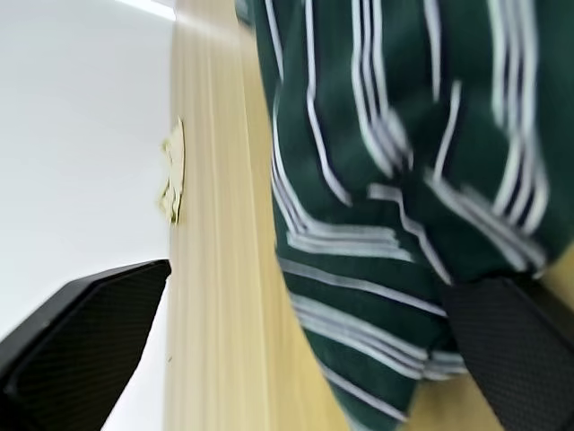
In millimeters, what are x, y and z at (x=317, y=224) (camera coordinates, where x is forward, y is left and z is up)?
(90, -8, 3)

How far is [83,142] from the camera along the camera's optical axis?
62.7 centimetres

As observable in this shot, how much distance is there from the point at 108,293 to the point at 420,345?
0.09 m

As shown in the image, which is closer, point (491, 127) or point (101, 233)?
point (491, 127)

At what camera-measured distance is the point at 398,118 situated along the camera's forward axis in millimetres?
70

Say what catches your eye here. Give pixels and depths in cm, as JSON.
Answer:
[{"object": "striped cloth", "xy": [386, 180], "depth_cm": 7.4}]

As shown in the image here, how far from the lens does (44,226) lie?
0.55m

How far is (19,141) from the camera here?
559 millimetres

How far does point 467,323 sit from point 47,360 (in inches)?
3.52

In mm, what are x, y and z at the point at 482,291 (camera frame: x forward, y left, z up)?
(64, -45, -14)

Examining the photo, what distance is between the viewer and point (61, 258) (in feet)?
1.81

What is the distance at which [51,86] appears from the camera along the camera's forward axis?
0.61 metres

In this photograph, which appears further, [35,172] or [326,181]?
[35,172]

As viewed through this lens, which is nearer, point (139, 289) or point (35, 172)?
point (139, 289)

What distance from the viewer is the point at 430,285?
0.08 metres

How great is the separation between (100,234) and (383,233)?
68.9 cm

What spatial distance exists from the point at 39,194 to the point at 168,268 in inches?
26.70

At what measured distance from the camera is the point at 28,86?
590 millimetres
